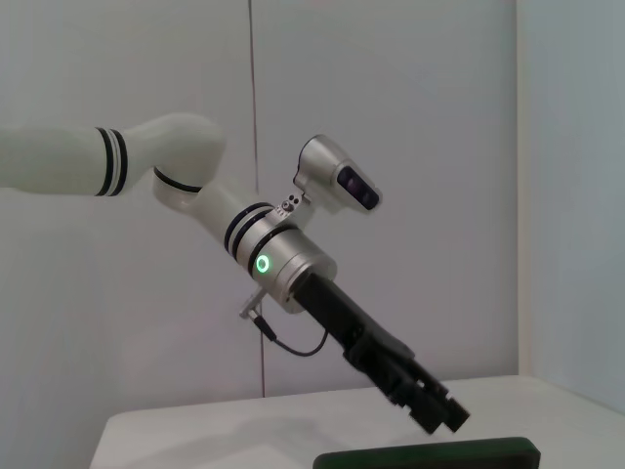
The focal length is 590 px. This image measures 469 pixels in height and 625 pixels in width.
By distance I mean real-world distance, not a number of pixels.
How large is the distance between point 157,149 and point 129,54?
0.26m

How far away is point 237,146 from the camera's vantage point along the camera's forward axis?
0.66 metres

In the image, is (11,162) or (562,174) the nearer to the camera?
(11,162)

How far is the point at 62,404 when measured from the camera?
0.65 meters

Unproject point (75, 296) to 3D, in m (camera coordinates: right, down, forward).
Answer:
(-0.262, 0.065, 0.641)

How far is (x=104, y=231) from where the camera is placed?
64.1 centimetres

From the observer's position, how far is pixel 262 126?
66.3 centimetres

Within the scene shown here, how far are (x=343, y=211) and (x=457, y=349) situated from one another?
226mm

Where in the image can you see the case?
(430,453)

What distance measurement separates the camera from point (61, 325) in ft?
2.10

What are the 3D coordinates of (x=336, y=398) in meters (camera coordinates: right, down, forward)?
(0.020, 0.185, 0.677)

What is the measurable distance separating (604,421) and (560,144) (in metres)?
0.30

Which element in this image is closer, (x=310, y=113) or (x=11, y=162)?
(x=11, y=162)

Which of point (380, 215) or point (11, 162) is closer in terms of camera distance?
point (11, 162)

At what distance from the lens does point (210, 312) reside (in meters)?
0.67

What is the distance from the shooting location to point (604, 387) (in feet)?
2.09

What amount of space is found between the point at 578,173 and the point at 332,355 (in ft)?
1.14

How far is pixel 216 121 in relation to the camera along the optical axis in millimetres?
653
